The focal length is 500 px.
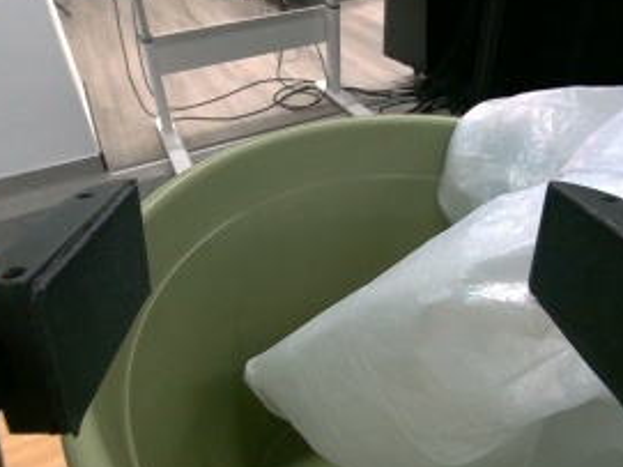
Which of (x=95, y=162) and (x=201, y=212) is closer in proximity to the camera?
(x=201, y=212)

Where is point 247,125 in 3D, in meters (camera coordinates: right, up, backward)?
(-0.263, 0.443, -2.032)

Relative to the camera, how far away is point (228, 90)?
2312mm

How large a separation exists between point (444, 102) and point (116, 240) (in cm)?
202.9

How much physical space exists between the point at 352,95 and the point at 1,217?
1.462m

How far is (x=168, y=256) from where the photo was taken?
20.4cm

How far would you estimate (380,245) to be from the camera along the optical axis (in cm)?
26.8

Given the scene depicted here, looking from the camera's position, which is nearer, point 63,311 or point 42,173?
point 63,311

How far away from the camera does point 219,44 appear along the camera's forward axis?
184.2cm

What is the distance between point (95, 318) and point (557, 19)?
1.632 metres

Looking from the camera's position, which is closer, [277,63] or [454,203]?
[454,203]

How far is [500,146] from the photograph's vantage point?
213 mm

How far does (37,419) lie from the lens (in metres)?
0.080

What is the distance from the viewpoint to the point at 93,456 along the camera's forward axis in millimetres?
118

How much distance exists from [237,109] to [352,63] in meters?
0.759

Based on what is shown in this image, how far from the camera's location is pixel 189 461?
20.5 cm

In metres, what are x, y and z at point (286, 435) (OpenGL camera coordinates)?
(-0.016, -0.126, -0.314)

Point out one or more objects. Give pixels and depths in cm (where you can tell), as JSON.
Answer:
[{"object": "bucket", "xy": [265, 233], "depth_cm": 24.7}, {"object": "bag", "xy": [470, 339]}]
